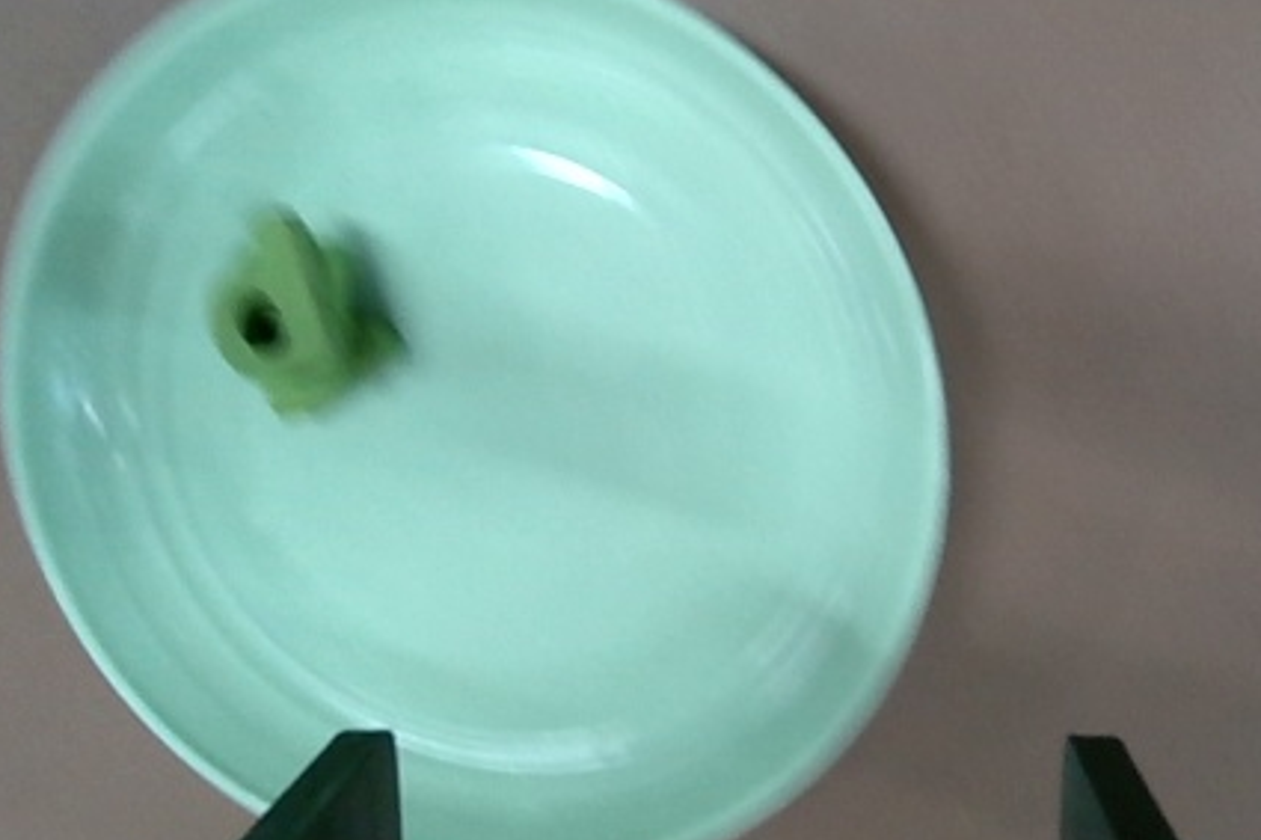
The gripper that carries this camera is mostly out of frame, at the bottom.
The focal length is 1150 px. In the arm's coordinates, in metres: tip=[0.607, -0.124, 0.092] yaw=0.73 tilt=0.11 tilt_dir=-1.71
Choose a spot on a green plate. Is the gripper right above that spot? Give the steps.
Green plate: at (826, 592)
Spot straight below the gripper: (791, 583)
Gap right in the picture ~ 0.009 m
Gap up in the picture ~ -0.001 m
Picture right, in the arm's axes = (cos(yaw), sin(yaw)) = (cos(0.73), sin(0.73)) = (0.745, 0.667)
Picture up, in the arm's axes = (-sin(yaw), cos(yaw)) = (-0.667, 0.745)
Move = gap right * picture right + gap up * picture up = 0.009 * (0.745, 0.667) + (-0.001) * (-0.667, 0.745) = (0.007, 0.005) m
Target = tip + move = (0.607, -0.124) + (0.007, 0.005) = (0.614, -0.119) m
Distance to move = sqrt(0.007**2 + 0.005**2) = 0.009 m
Lined up (within 0.02 m)? 0.009 < 0.02, so yes
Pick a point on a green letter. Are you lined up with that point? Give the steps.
Green letter: at (289, 313)
Spot straight below the gripper: (791, 583)
Gap right in the picture ~ -0.096 m
Gap up in the picture ~ 0.063 m
Picture right, in the arm's axes = (cos(yaw), sin(yaw)) = (cos(0.73), sin(0.73)) = (0.745, 0.667)
Picture up, in the arm's axes = (-sin(yaw), cos(yaw)) = (-0.667, 0.745)
Move = gap right * picture right + gap up * picture up = -0.096 * (0.745, 0.667) + 0.063 * (-0.667, 0.745) = (-0.114, -0.017) m
Target = tip + move = (0.607, -0.124) + (-0.114, -0.017) = (0.493, -0.141) m
Distance to move = sqrt((-0.114)**2 + (-0.017)**2) = 0.115 m
Lined up (within 0.02 m)? 0.115 >= 0.02, so no
